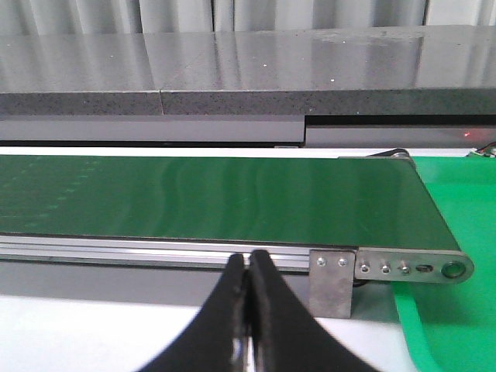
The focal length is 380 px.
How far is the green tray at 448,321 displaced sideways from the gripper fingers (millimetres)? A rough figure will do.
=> Right 156 mm.
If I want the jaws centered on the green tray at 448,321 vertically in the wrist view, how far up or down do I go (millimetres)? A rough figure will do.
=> Down 143 mm.
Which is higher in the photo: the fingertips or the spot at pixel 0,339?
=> The fingertips.
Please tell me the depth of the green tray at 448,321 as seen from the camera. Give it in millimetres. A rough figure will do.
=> 305 mm.
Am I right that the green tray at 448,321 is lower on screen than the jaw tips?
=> Yes.
